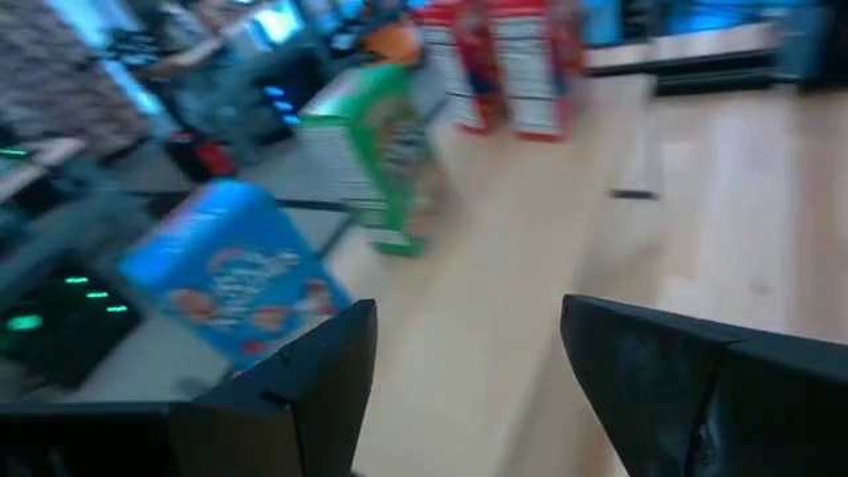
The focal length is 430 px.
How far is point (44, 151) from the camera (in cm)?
255.9
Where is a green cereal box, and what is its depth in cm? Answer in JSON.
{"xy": [363, 130], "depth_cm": 27.0}
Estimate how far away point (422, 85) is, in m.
3.250
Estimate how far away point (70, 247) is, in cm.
262.2
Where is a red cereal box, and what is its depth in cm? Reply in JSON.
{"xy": [534, 24], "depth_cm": 30.2}
